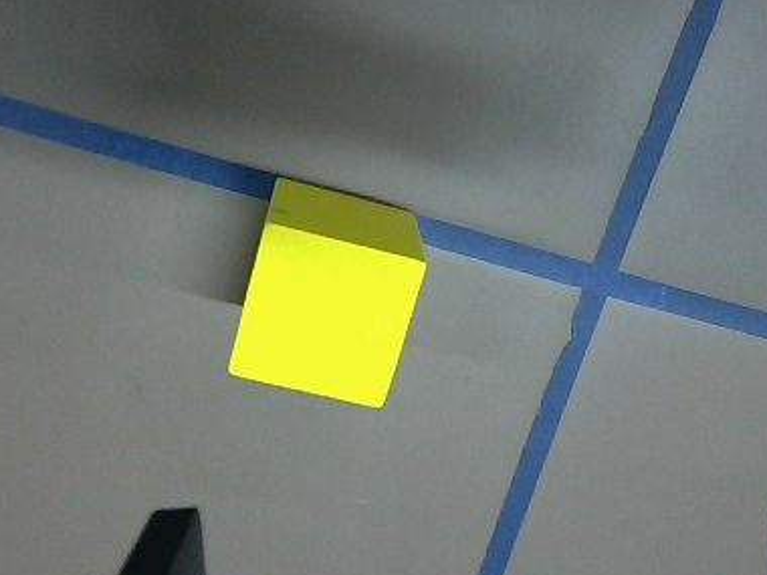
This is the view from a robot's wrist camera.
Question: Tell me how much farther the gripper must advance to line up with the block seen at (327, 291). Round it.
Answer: 12 cm or so.

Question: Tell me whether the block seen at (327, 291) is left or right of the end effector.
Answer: For the block seen at (327, 291), it's left.

